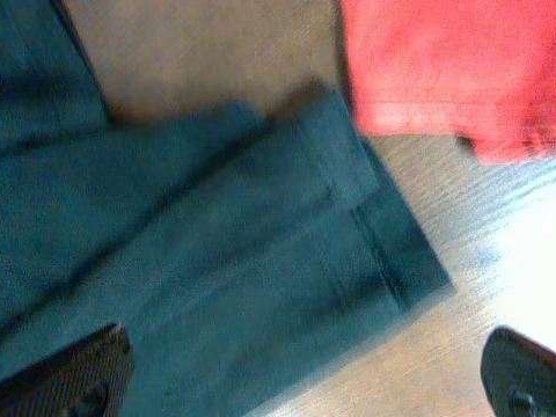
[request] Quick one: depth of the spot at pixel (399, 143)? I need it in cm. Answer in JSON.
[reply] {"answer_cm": 17.1}
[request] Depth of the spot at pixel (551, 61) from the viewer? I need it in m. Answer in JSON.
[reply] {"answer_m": 0.138}
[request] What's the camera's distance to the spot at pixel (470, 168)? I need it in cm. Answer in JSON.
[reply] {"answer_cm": 16.7}
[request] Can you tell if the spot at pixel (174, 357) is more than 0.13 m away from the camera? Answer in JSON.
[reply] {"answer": true}
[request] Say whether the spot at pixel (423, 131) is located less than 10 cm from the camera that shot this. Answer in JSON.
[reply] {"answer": false}
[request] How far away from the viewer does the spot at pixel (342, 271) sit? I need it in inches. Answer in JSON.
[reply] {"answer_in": 7.5}
